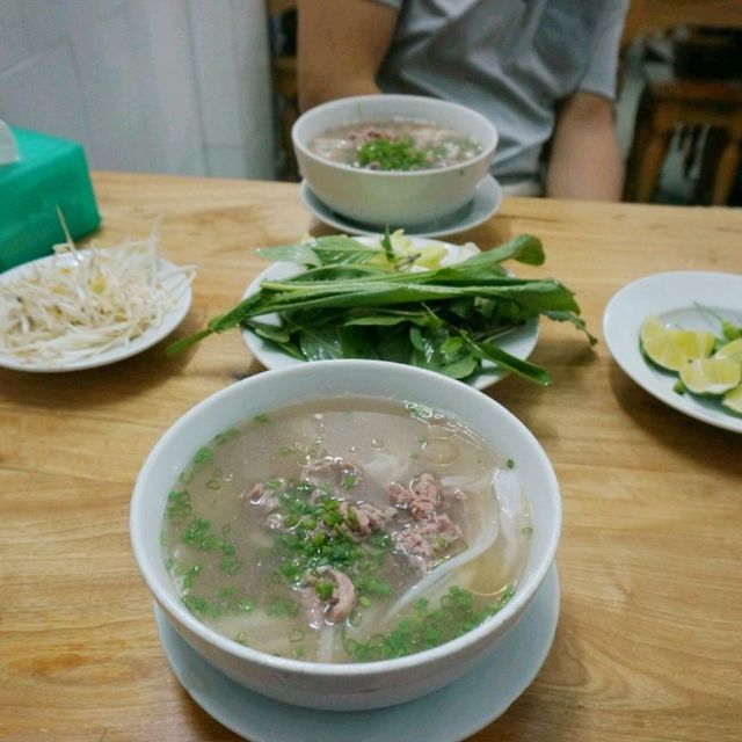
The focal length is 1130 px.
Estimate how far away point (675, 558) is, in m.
0.588
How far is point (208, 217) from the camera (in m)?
0.895
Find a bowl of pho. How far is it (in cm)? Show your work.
Location: (346, 531)
Opposite edges: (133, 538), (558, 521)
Apparent span = √((558 − 133)² + (538 − 521)²) = 425 px
True span ≈ 19.9 cm
Distance from the camera = focal length × true span ÷ apparent span = 1130 × 19.9 ÷ 425 = 52.9 cm
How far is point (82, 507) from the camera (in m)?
0.612
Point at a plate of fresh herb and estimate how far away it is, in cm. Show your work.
Location: (398, 305)
Opposite edges: (175, 343), (579, 308)
Apparent span = √((579 − 175)² + (343 − 308)²) = 406 px
True span ≈ 24.6 cm
Distance from the camera = focal length × true span ÷ apparent span = 1130 × 24.6 ÷ 406 = 68.5 cm
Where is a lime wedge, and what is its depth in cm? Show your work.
Location: (674, 344)
Opposite edges: (641, 339), (712, 349)
Apparent span = √((712 − 641)² + (349 − 339)²) = 72 px
True span ≈ 4.4 cm
Distance from the camera = focal length × true span ÷ apparent span = 1130 × 4.4 ÷ 72 = 69.1 cm
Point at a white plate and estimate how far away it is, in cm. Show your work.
Location: (480, 380)
Opposite edges: (246, 295), (536, 339)
Apparent span = √((536 − 246)² + (339 − 295)²) = 293 px
True span ≈ 17.6 cm
Distance from the camera = focal length × true span ÷ apparent span = 1130 × 17.6 ÷ 293 = 67.9 cm
